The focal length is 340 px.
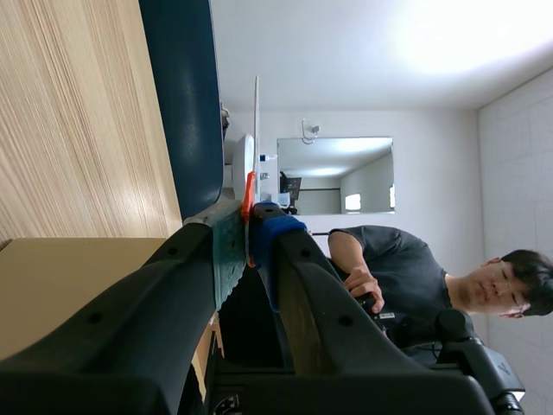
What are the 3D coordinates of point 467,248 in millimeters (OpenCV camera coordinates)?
(1469, 342, 2657)

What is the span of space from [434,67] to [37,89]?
2.21 metres

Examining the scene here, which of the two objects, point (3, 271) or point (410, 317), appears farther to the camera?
point (410, 317)

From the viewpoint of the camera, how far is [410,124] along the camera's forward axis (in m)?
2.68

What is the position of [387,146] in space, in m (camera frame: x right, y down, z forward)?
(0.864, -0.481, 2.754)

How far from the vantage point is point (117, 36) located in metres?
0.36

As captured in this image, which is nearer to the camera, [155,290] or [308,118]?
[155,290]

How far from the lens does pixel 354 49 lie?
6.010ft

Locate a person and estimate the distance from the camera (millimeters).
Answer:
(405, 271), 1062 millimeters

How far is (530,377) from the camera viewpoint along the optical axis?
7.262 feet

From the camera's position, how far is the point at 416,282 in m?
1.05

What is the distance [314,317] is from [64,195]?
28.0cm

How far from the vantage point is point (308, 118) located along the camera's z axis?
2.70 m

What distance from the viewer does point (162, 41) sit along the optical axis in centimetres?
49.5

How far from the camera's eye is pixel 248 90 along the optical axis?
2.33 m

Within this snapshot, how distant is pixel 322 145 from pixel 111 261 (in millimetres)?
2658

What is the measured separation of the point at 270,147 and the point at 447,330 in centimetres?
202.9

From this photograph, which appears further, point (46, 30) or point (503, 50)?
point (503, 50)
